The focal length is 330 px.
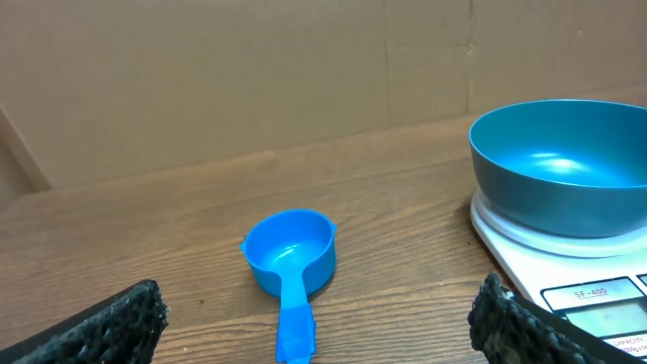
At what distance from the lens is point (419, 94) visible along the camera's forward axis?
1.975ft

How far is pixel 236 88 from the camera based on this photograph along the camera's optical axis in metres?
0.571

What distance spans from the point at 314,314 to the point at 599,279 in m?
0.227

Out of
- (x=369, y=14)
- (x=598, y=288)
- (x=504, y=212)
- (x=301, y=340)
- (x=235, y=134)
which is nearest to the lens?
(x=301, y=340)

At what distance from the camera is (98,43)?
20.44 inches

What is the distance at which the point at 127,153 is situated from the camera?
609 mm

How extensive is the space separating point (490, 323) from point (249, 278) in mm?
284

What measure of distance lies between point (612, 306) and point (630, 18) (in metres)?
0.600

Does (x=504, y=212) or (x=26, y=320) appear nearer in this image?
(x=504, y=212)

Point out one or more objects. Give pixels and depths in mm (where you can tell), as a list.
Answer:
- bowl (561, 166): 347 mm
- scale (566, 273): 257 mm
- scoop (291, 265)
- cardboard wall (253, 70): 558 mm

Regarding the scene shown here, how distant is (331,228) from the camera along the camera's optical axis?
0.311 metres

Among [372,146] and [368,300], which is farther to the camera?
[372,146]

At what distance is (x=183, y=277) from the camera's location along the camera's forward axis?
356 mm

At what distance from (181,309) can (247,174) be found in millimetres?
271

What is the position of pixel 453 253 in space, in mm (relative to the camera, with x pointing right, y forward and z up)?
(127, 325, -70)

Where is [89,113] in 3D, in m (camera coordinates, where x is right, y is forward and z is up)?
(-0.413, 0.570, 0.121)

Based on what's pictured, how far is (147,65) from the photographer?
1.771ft

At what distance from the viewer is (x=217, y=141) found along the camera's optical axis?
61.3 centimetres
